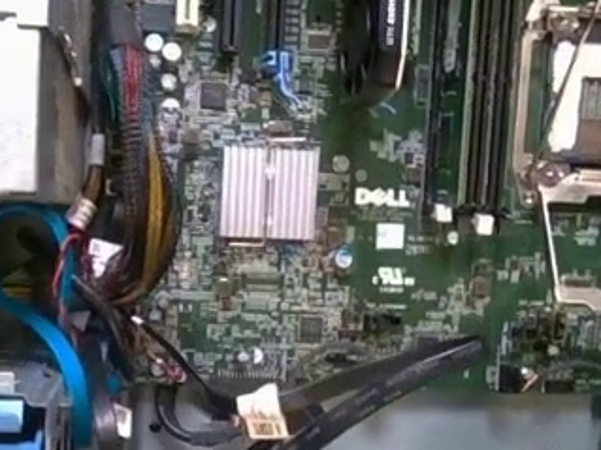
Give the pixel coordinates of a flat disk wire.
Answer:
[390, 381]

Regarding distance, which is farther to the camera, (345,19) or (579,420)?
(579,420)

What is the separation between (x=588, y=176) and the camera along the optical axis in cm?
37.6

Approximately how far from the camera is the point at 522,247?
377 millimetres

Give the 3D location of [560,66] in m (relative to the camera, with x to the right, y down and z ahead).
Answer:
(0.118, -0.072, 0.376)

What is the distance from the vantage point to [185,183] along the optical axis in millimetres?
342

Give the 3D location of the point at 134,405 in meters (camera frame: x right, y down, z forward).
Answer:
(-0.080, 0.087, 0.348)

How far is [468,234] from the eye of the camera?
37.1 cm

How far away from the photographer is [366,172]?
36.0cm

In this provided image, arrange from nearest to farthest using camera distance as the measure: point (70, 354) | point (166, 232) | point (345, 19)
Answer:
point (70, 354), point (166, 232), point (345, 19)

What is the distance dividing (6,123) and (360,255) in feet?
0.670

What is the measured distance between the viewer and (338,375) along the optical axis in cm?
35.1

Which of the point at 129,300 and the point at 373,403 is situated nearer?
the point at 373,403

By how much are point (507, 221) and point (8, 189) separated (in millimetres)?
252

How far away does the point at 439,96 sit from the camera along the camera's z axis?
35.7 cm

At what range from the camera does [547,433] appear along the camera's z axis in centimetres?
39.6

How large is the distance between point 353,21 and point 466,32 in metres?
0.054

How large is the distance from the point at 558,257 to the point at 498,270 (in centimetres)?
3.1

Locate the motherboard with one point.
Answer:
(370, 117)
